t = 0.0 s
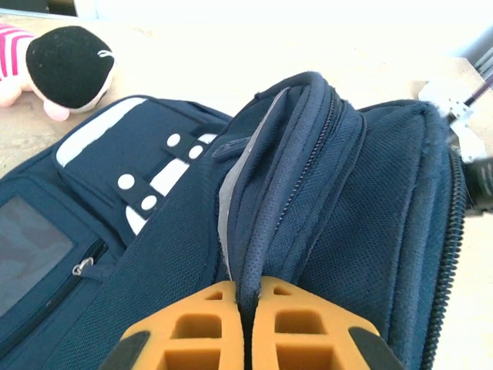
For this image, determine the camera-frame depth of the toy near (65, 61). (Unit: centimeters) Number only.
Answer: 34.9
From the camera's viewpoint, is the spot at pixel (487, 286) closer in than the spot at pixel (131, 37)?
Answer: yes
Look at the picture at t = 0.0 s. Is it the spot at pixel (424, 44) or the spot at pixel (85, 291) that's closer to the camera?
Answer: spot at pixel (85, 291)
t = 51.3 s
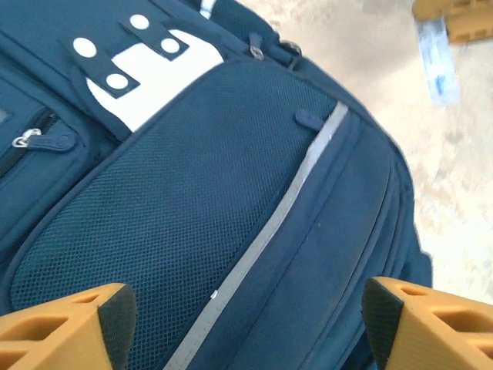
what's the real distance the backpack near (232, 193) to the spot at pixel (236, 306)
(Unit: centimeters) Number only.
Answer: 6.6
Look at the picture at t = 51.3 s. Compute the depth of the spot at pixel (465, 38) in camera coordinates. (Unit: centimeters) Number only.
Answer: 24.3
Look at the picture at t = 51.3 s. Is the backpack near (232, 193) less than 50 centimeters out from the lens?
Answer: yes
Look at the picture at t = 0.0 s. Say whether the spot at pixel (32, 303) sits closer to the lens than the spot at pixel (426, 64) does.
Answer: yes
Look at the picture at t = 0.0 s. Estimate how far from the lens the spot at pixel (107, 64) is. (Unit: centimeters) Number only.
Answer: 37.7
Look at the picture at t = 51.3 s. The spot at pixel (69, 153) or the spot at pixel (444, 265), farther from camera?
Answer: spot at pixel (444, 265)
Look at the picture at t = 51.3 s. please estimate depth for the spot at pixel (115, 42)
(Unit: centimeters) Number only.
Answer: 23.0
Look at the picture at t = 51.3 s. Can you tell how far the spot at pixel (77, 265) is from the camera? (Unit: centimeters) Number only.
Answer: 15.9
